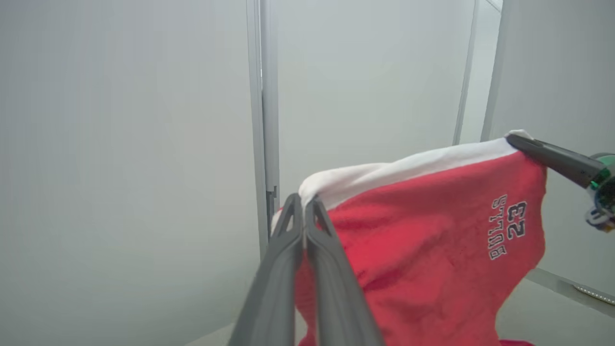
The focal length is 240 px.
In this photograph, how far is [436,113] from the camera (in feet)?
3.328

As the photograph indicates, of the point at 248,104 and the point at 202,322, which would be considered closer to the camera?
the point at 248,104

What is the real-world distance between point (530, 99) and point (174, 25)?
116.7 centimetres

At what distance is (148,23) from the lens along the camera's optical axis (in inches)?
16.41

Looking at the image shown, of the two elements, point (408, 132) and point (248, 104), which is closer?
point (248, 104)

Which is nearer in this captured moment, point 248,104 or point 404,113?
point 248,104

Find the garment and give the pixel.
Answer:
[423, 240]

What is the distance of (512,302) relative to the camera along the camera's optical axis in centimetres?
43.3

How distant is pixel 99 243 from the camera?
0.452 meters

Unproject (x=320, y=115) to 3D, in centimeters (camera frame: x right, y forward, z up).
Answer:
(3.7, 69.1, 19.7)

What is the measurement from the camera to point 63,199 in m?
0.406

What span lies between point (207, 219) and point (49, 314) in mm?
341

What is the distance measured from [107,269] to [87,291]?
5.5 centimetres

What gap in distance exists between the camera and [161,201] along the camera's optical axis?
50.3 cm

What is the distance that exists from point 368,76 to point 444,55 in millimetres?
450

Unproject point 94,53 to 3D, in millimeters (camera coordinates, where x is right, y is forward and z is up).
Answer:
(-364, 385, 222)

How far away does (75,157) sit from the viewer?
1.323 ft

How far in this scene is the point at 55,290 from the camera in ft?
1.387
